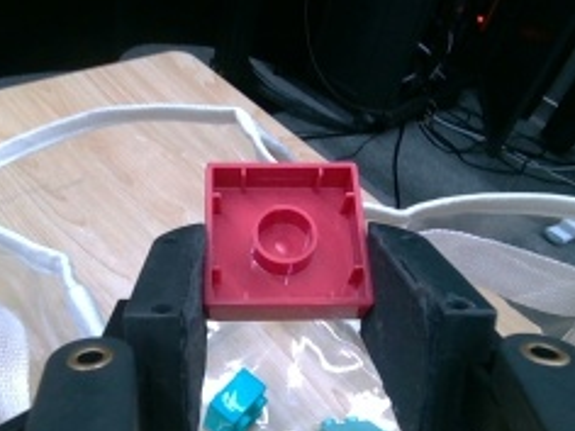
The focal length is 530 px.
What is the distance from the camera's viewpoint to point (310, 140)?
175.7 centimetres

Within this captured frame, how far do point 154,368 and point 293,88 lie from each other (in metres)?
1.76

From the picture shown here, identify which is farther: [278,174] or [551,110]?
[551,110]

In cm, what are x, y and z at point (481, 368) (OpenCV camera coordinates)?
(2.6, 2.1, 7.4)

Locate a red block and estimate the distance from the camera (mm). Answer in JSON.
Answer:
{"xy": [286, 239], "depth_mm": 114}

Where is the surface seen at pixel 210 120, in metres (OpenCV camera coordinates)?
(-0.036, -0.044, 0.245)

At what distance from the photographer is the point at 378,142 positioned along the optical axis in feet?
6.04

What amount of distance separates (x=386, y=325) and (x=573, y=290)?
7.25 inches

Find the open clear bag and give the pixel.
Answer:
(30, 254)

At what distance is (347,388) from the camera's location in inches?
13.91

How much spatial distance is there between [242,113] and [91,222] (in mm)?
223

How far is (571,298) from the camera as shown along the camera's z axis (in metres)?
0.24

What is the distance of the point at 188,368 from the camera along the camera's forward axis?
0.07 m

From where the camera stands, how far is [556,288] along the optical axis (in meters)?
0.24

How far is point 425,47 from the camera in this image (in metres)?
1.88

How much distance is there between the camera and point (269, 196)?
0.401ft

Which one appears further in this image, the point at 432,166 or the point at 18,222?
the point at 432,166

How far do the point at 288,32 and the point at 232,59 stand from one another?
19.3cm

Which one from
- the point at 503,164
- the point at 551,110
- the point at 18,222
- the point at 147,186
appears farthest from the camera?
the point at 551,110
